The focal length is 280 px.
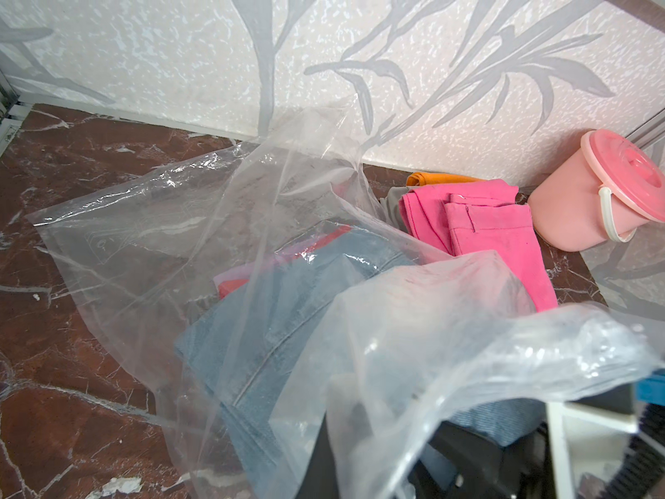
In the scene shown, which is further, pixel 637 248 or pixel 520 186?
pixel 520 186

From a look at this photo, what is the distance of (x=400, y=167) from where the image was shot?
636 mm

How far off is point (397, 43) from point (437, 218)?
269 millimetres

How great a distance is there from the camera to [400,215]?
0.486 meters

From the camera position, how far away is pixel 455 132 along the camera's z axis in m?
0.587

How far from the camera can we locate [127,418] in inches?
11.93

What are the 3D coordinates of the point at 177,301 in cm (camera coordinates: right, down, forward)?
(-19.4, 6.1, 36.1)

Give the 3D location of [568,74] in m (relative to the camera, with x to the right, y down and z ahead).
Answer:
(0.441, -0.305, 0.497)

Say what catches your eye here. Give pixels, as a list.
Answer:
- denim trousers (275, 328)

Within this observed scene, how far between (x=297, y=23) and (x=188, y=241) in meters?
0.334

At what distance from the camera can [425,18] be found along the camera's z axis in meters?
0.412

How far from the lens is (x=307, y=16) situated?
0.401 meters

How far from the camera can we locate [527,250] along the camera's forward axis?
0.467 m

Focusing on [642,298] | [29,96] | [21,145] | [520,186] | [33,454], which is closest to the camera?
[33,454]

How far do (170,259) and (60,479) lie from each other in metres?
0.220

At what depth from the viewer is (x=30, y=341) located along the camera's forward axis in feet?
1.021

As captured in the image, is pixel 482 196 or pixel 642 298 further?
pixel 642 298

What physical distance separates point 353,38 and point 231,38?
0.603 ft
